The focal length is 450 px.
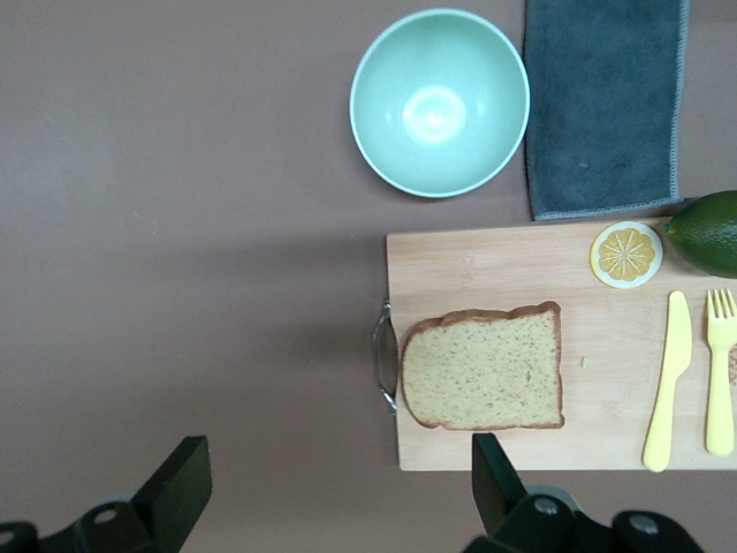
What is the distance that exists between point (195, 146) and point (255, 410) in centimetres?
26.5

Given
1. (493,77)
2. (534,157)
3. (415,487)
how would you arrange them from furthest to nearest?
(415,487) → (534,157) → (493,77)

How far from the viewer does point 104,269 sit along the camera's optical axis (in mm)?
439

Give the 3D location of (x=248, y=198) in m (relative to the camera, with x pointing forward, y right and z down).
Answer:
(0.412, -0.114, -0.074)

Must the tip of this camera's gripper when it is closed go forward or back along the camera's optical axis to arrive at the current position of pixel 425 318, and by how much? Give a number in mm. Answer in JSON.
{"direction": "forward", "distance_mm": 250}

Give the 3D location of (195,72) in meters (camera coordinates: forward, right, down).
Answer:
(0.392, -0.156, -0.183)

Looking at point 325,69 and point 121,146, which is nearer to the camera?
point 325,69

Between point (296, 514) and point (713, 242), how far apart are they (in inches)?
18.17

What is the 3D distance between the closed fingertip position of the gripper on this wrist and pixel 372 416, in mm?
296

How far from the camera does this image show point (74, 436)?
484mm

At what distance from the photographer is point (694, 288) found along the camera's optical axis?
0.38m

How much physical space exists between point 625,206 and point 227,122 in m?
0.36

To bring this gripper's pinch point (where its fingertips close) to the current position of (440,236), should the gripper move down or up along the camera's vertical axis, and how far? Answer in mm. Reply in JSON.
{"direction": "up", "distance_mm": 96}

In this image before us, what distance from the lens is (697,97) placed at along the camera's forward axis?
36.3 cm

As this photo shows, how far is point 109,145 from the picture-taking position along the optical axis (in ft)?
1.35

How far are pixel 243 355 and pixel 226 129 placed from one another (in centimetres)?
21.6

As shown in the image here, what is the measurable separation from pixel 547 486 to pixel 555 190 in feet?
0.95

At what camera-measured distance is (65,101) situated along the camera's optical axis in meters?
0.41

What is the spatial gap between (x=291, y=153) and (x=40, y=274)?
28.8 centimetres

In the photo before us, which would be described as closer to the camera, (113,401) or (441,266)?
(441,266)

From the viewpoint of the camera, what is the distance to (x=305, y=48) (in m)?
0.38

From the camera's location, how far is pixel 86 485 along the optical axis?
19.56 inches

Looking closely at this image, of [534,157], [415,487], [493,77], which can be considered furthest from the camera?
[415,487]

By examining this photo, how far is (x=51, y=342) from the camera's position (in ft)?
1.52

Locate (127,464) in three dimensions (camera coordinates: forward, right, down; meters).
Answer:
(0.486, -0.269, 0.205)

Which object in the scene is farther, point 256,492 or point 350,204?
point 256,492

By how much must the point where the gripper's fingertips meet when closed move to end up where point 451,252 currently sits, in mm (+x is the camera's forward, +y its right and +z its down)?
(234, 83, -82)
